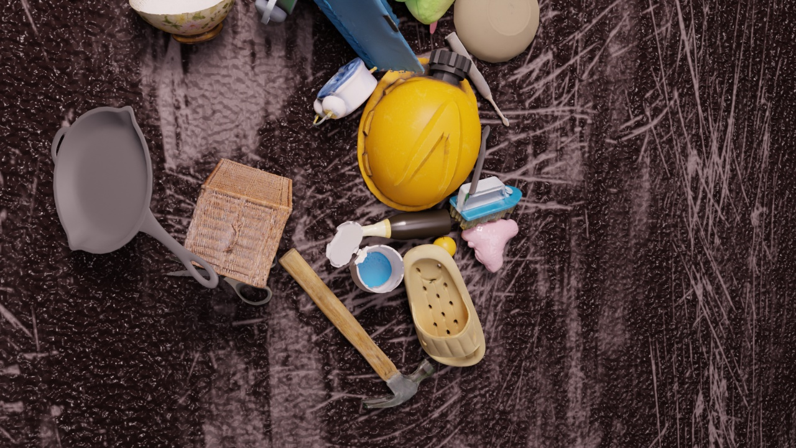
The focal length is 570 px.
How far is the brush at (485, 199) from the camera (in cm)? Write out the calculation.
Opposite edges: (449, 212), (519, 189)
Physical size across the line of sight ≈ 12.3 cm
Size in the image = √((519 − 449)² + (212 − 189)²) = 74 px
Distance = focal length × physical size ÷ size in the image = 570 × 12.3 ÷ 74 = 94.7 cm
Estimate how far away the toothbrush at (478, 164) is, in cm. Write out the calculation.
Opposite edges: (487, 125), (472, 195)
Physical size across the line of sight ≈ 11.7 cm
Size in the image = √((487 − 472)² + (195 − 125)²) = 72 px
Distance = focal length × physical size ÷ size in the image = 570 × 11.7 ÷ 72 = 92.6 cm
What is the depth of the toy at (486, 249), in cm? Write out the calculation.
Opposite edges: (461, 233), (517, 233)
Physical size across the line of sight ≈ 9.7 cm
Size in the image = 517 − 461 = 56 px
Distance = focal length × physical size ÷ size in the image = 570 × 9.7 ÷ 56 = 98.7 cm
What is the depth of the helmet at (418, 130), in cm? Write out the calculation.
Opposite edges: (431, 52), (430, 207)
Physical size across the line of sight ≈ 24.4 cm
Size in the image = √((431 − 430)² + (207 − 52)²) = 155 px
Distance = focal length × physical size ÷ size in the image = 570 × 24.4 ÷ 155 = 89.7 cm
